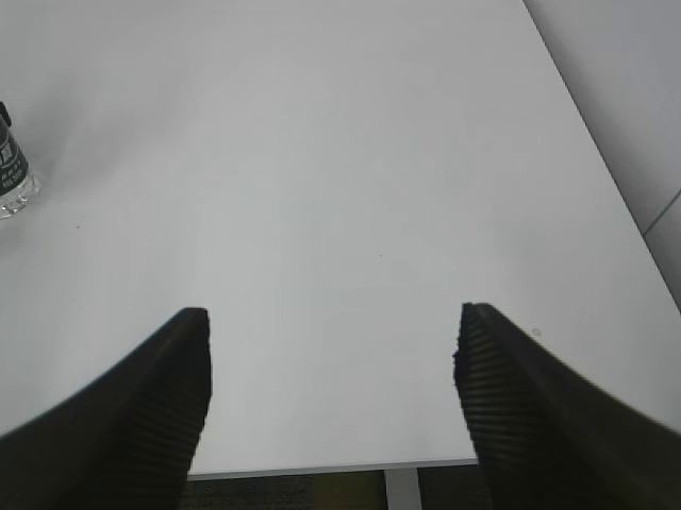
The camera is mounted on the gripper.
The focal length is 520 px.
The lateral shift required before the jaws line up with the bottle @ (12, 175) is 254 millimetres to the left.
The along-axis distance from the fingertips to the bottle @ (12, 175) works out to 309 millimetres.
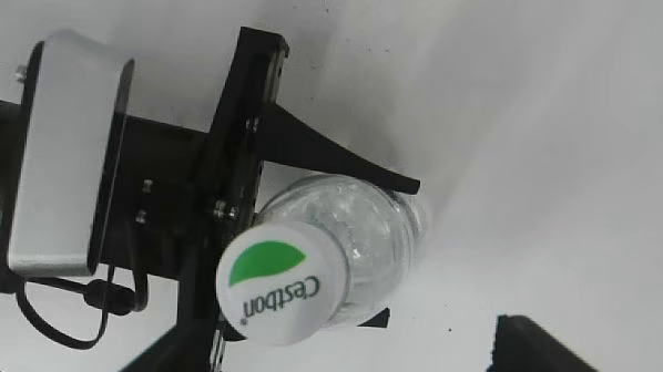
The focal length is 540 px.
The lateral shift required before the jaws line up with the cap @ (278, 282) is 19 millimetres to the left.
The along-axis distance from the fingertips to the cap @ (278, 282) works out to 28 millimetres.
